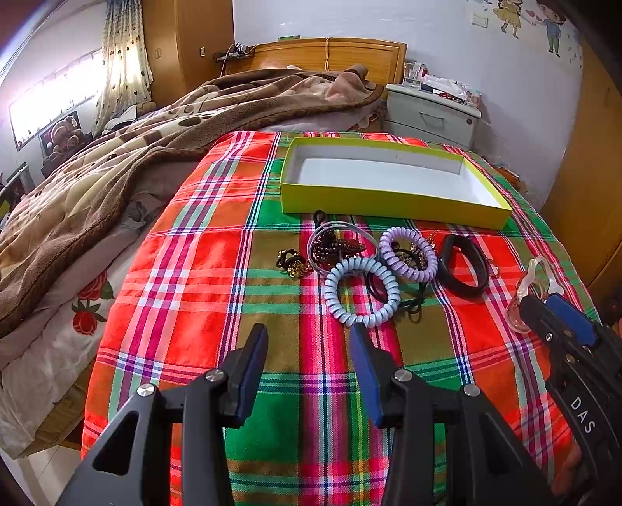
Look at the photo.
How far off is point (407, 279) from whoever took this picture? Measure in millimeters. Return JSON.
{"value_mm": 182}

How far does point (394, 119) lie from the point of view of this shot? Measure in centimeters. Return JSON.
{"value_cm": 81.3}

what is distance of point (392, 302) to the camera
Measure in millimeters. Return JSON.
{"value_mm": 155}

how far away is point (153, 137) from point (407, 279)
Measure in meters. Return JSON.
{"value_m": 0.862}

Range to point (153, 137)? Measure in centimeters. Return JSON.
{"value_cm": 60.0}

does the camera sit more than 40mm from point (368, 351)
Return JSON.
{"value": true}

